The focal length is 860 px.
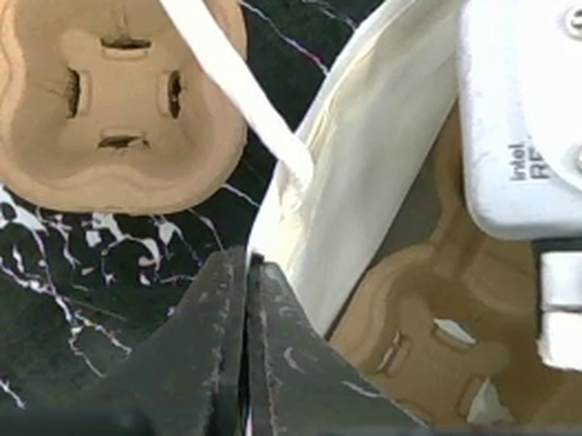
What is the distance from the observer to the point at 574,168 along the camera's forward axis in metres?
0.123

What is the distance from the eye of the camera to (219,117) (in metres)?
0.342

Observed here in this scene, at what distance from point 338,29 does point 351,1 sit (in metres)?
0.016

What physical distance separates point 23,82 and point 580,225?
10.39 inches

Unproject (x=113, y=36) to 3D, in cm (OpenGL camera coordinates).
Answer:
(-7.9, 8.1, -37.6)

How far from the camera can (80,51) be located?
0.375m

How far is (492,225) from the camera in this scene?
13.2 centimetres

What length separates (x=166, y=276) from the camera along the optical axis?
40.0 cm

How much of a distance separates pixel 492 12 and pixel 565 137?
0.078 ft

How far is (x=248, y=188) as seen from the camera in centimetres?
40.6

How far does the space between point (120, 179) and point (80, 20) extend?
0.265 feet

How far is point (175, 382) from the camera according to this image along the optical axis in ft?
0.299

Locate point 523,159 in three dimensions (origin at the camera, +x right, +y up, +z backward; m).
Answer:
(0.035, 0.009, -0.129)

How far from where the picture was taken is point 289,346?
0.352ft

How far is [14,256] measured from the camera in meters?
0.396

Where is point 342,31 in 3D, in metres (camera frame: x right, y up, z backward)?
(0.025, 0.090, -0.413)
